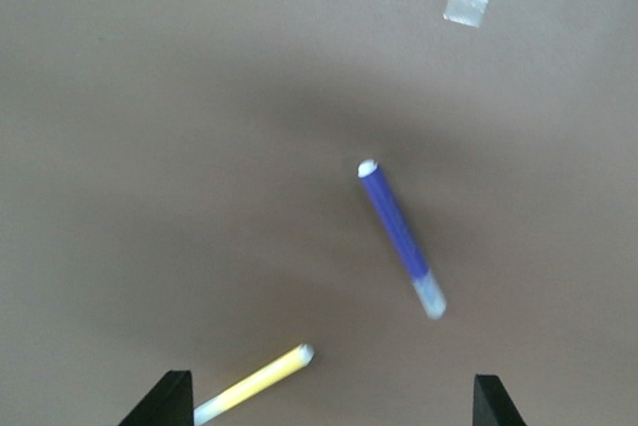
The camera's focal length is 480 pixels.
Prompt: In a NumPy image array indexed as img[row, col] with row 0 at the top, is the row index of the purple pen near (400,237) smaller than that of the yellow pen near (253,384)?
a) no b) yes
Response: b

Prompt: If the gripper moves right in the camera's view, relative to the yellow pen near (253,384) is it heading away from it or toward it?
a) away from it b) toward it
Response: a

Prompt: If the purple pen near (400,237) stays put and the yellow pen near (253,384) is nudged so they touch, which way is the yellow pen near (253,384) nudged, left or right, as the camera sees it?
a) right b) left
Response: a

